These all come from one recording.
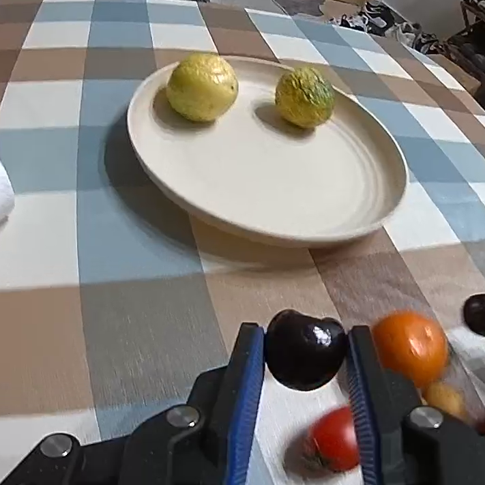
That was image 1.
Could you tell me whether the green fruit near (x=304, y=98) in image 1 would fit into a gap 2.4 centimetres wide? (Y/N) N.
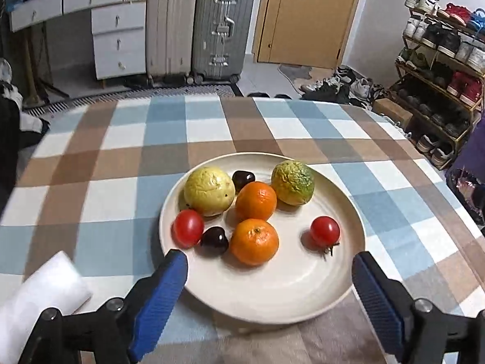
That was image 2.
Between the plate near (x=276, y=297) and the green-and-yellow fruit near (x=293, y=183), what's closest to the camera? The plate.
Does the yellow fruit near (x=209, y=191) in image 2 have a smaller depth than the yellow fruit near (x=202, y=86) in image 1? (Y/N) Y.
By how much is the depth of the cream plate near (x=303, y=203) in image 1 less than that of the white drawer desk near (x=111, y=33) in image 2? 91.1 centimetres.
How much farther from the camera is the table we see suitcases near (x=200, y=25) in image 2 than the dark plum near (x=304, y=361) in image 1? 133.7 centimetres.
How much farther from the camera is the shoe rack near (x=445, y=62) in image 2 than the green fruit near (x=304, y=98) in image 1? 98.4 centimetres.
